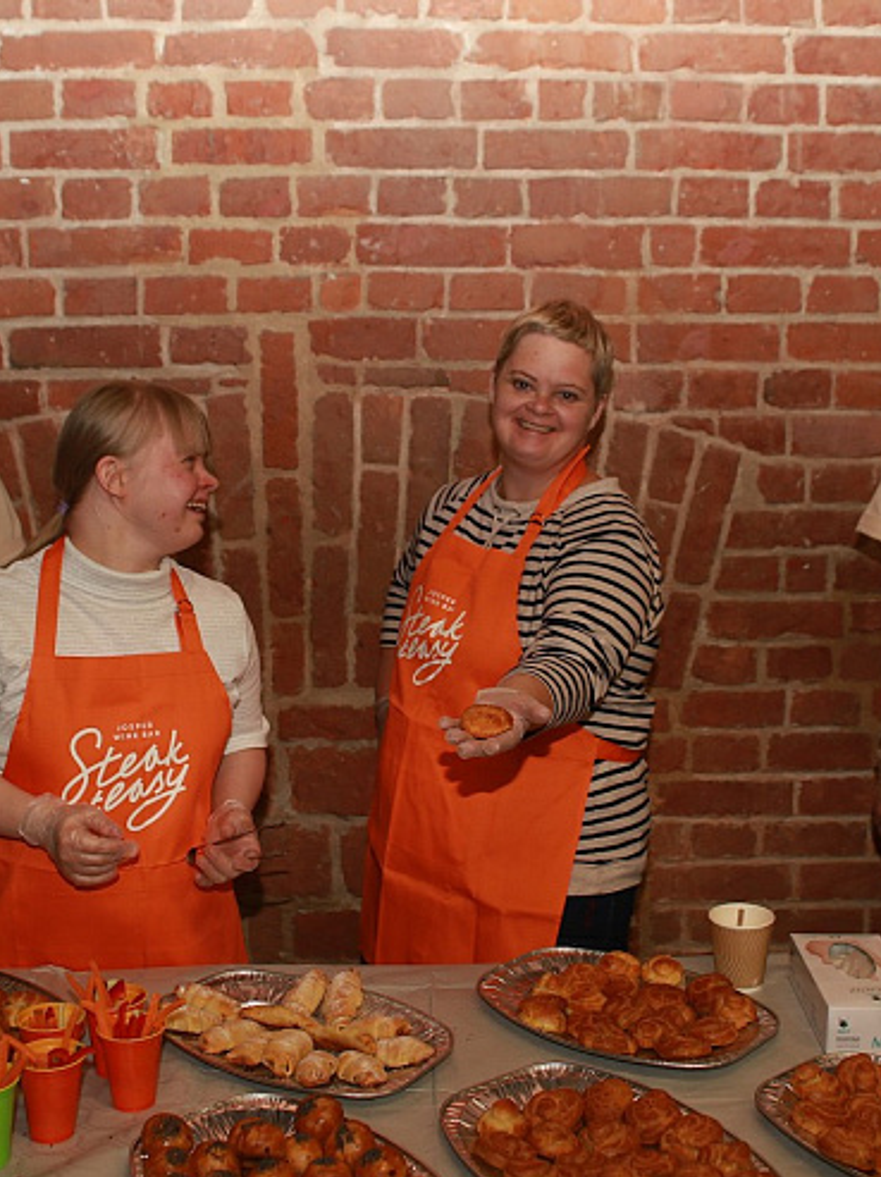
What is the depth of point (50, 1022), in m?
1.66
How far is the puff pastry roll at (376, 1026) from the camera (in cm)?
178.7
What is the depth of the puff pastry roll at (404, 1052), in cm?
173.0
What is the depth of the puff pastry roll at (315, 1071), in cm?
167.4
